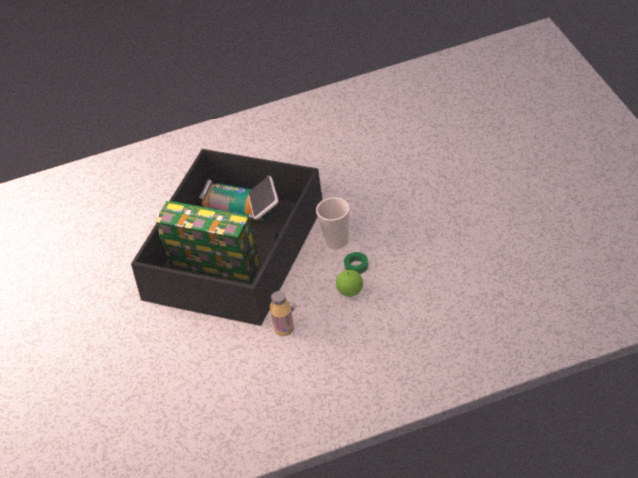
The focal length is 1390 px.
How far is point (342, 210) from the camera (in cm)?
319.8
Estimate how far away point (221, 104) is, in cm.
495.6
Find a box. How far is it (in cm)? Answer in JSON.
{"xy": [208, 242], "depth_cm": 308.6}
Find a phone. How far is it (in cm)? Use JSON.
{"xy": [263, 197], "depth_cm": 318.5}
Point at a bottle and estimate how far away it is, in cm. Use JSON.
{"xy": [281, 314], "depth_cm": 298.9}
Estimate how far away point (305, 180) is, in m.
3.273
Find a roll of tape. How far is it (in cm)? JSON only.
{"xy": [354, 258], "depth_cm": 317.3}
